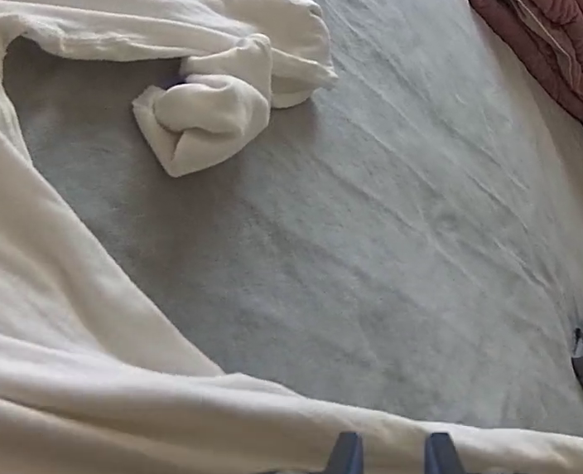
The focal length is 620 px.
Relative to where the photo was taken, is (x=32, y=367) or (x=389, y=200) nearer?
(x=32, y=367)

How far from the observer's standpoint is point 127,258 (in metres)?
0.22

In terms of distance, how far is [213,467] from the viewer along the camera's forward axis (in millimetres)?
174

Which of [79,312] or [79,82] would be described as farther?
[79,82]

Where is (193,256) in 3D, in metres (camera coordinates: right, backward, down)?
(-0.039, -0.245, 0.007)

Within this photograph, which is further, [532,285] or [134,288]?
[532,285]

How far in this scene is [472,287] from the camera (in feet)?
1.41

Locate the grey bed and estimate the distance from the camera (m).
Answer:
(401, 229), 0.386 m

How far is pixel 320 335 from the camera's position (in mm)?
279

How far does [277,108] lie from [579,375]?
0.37 metres

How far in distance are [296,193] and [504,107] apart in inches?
19.51

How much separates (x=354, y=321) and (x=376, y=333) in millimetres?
16

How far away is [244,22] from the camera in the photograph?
326mm

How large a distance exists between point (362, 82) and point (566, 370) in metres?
0.30

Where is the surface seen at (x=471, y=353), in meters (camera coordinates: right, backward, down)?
(0.113, -0.374, 0.073)

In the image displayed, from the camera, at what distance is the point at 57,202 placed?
192 millimetres

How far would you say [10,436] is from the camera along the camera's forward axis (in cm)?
14.2

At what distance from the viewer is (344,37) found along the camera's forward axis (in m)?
0.46
